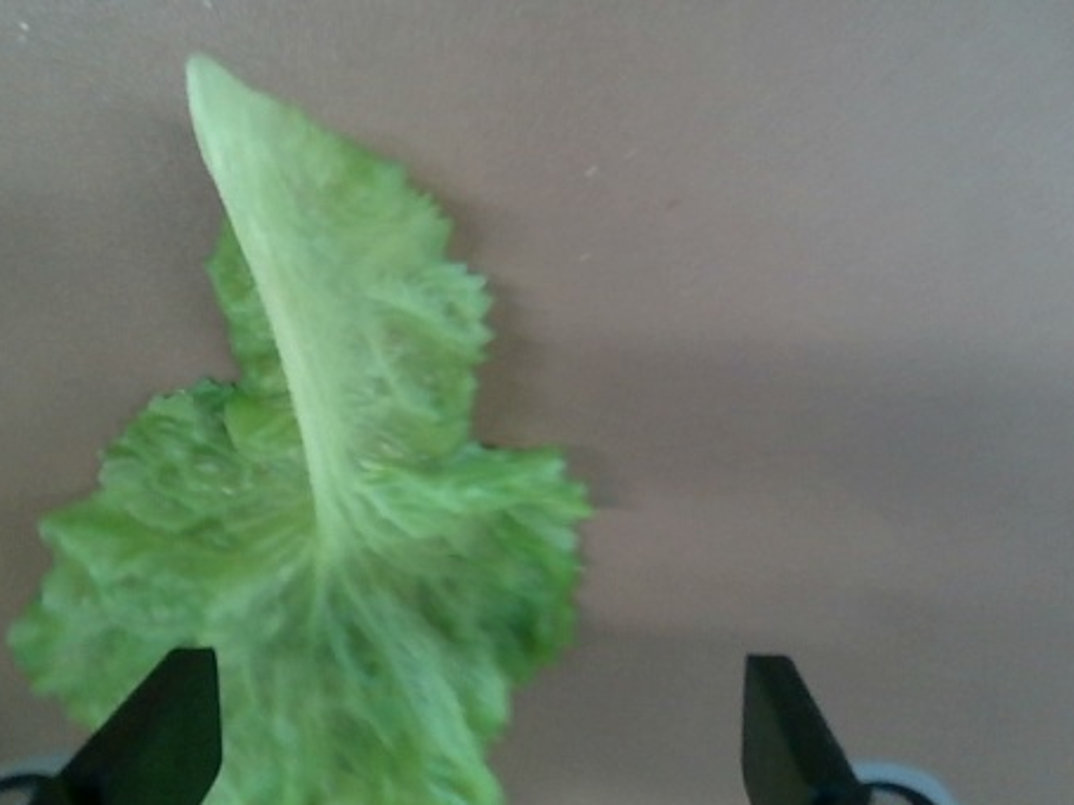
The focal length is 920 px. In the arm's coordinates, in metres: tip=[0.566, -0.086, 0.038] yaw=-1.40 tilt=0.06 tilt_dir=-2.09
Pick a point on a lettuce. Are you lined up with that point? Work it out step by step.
Lettuce: pixel (310, 518)
Going straight down, the gripper lands at: (490, 594)
Gap right in the image ≈ -0.036 m
Gap up in the image ≈ 0.021 m
Image right, in the arm's axes = (cos(yaw), sin(yaw)) = (cos(-1.40), sin(-1.40)) = (0.170, -0.985)
Image up, in the arm's axes = (-sin(yaw), cos(yaw)) = (0.985, 0.170)
Move = gap right × image right + gap up × image up = -0.036 × (0.170, -0.985) + 0.021 × (0.985, 0.170) = (0.015, 0.039) m
New position = tip + move = (0.566, -0.086) + (0.015, 0.039) = (0.581, -0.047) m
Length of the move = √(0.015² + 0.039²) = 0.042 m
Lined up (within 0.02 m)? 0.042 ≥ 0.02, so no
